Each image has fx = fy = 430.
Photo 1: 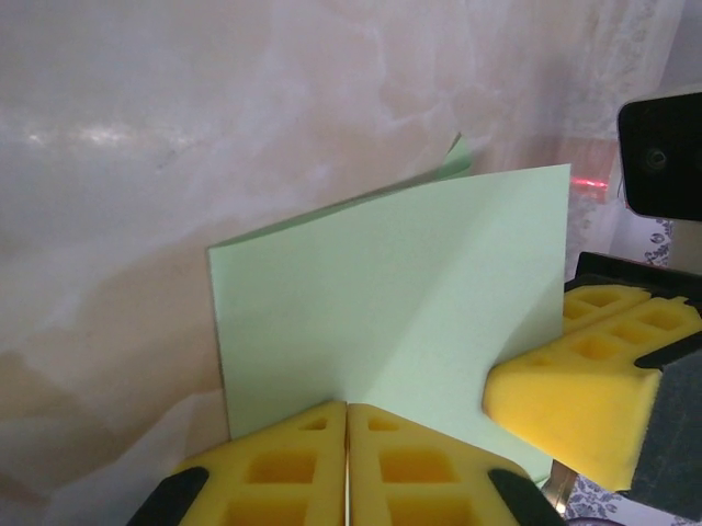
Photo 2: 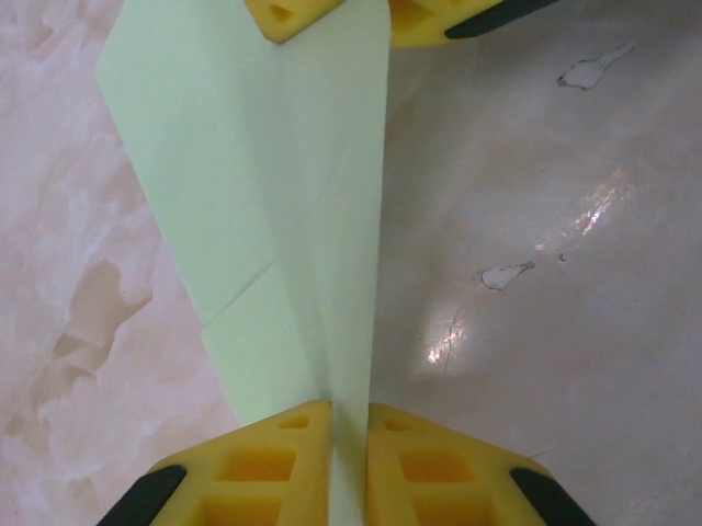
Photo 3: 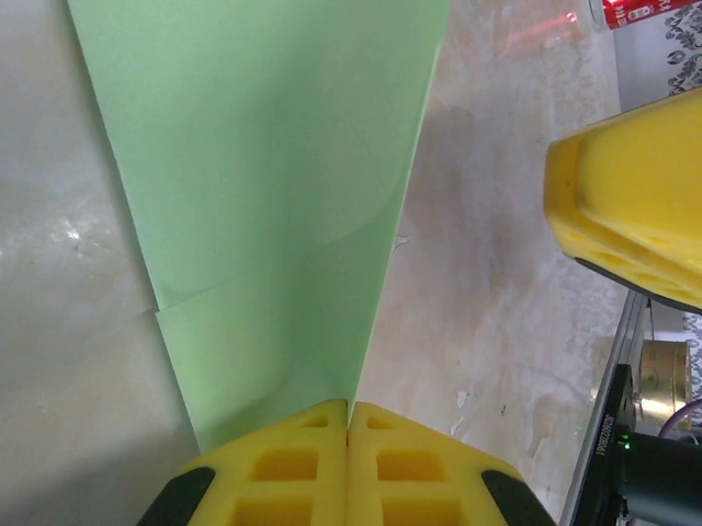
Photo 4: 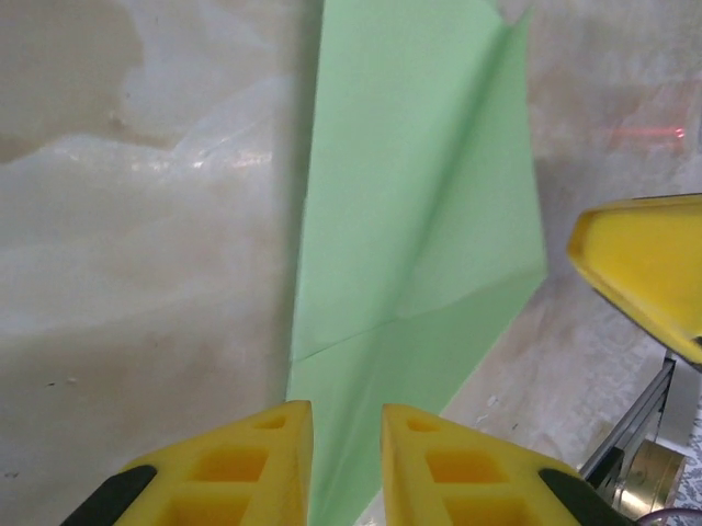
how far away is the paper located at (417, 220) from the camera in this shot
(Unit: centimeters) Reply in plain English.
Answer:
Around 14cm.
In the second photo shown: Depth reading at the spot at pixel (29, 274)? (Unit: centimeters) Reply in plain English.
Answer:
16cm.
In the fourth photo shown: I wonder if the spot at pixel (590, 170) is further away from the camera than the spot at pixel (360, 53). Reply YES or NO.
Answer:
YES.
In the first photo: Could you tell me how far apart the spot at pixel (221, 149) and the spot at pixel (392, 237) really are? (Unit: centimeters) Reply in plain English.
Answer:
Roughly 4cm in a straight line.
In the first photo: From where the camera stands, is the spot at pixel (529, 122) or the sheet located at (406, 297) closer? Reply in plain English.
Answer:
Closer: the sheet located at (406, 297)
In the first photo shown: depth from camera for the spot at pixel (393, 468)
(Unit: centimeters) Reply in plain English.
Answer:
7cm or so.
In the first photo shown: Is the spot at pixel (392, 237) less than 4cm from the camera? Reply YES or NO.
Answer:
NO.
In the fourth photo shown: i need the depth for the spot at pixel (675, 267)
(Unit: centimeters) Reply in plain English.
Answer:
11cm or so.
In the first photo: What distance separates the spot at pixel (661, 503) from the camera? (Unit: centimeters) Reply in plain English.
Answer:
11cm from the camera.
